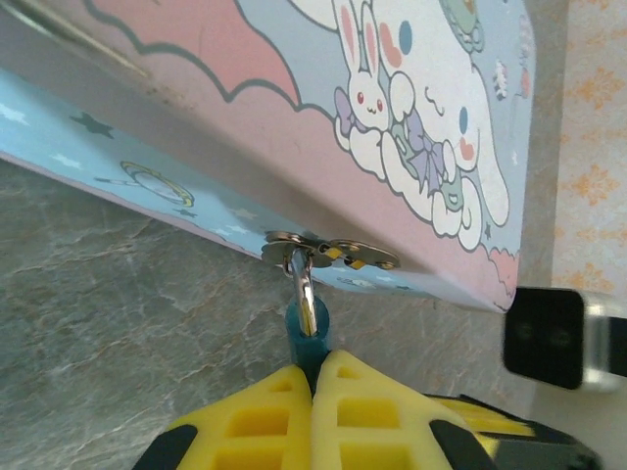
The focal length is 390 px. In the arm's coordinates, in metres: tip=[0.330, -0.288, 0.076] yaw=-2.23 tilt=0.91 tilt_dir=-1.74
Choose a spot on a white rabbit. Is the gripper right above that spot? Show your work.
White rabbit: at (362, 119)
Going straight down, the gripper lands at: (180, 327)
Offset right in the picture ≈ -0.006 m (measured in the arm's xy plane; from this camera angle, the point appears right of the landing spot)
Offset up in the picture ≈ 0.057 m
Picture right, in the arm's axes = (cos(yaw), sin(yaw)) = (cos(-2.23), sin(-2.23)) = (-0.612, -0.790)
Picture up, in the arm's axes = (-sin(yaw), cos(yaw)) = (0.790, -0.612)
Move = offset right * picture right + offset up * picture up = -0.006 * (-0.612, -0.790) + 0.057 * (0.790, -0.612) = (0.049, -0.030) m
Goal = tip + move = (0.330, -0.288) + (0.049, -0.030) = (0.379, -0.318) m
Length of the move = sqrt(0.049^2 + (-0.030)^2) = 0.057 m
Lined up (within 0.02 m)? 0.057 >= 0.02, so no
